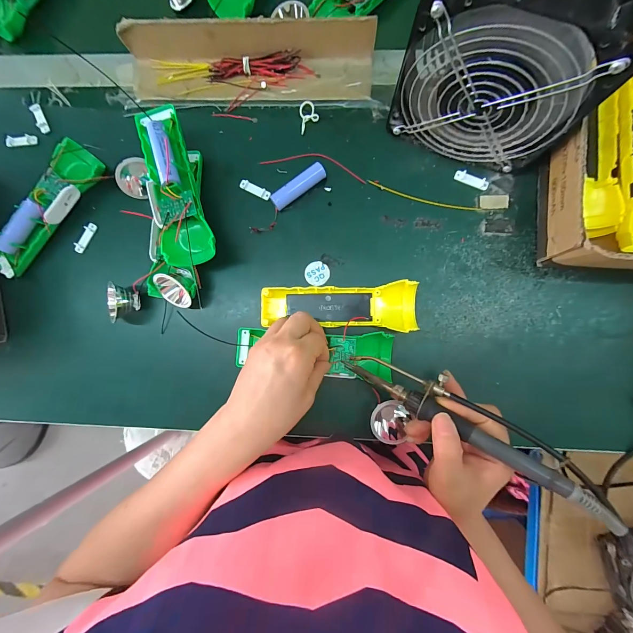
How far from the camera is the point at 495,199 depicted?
0.332 meters

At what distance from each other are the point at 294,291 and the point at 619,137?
1.136ft

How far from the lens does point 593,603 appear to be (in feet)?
1.586

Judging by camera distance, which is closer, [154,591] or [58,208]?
[154,591]

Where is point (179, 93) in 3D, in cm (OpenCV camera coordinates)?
(-16.3, -26.5, 35.6)

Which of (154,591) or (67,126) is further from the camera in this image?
(67,126)

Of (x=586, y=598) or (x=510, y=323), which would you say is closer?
(x=510, y=323)

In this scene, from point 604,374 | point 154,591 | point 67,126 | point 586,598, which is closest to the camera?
point 154,591

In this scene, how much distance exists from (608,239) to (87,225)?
1.865 ft

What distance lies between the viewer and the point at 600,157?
0.295 m

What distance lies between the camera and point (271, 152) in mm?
350

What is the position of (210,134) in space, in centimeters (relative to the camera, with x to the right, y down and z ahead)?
(-12.6, -21.6, 35.6)

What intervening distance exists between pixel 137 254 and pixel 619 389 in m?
0.568

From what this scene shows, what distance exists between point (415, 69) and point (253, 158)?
0.610ft

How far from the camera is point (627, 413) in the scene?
319 mm

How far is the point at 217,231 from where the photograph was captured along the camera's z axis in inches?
13.56

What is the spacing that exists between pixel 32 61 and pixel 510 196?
0.628 metres

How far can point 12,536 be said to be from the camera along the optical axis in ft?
1.704

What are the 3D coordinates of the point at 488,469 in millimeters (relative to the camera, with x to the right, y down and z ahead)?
(130, 115, 229)

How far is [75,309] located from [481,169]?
0.505 metres

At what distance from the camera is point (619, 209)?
28.1cm

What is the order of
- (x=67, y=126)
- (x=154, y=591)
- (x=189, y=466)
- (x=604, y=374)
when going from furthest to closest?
(x=67, y=126)
(x=604, y=374)
(x=189, y=466)
(x=154, y=591)

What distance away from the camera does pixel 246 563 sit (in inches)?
6.59
